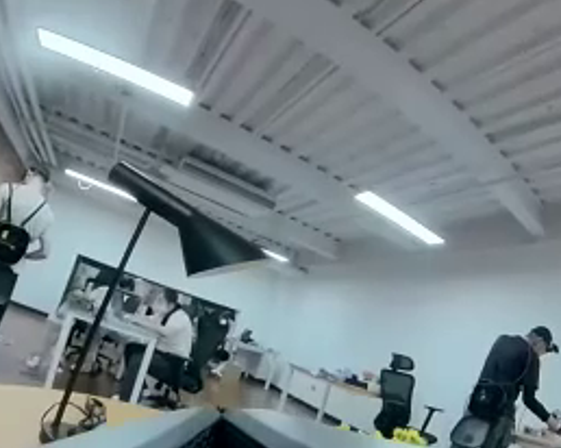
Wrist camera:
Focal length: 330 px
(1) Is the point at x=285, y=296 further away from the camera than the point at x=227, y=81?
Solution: Yes
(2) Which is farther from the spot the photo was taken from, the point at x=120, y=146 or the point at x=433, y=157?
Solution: The point at x=120, y=146
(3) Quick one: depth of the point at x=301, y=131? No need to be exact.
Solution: About 3.3 m
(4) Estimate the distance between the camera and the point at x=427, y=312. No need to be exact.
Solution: About 4.1 m
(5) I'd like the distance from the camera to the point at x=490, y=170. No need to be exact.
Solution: About 2.6 m
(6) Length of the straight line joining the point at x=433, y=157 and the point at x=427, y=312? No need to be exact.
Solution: About 2.1 m
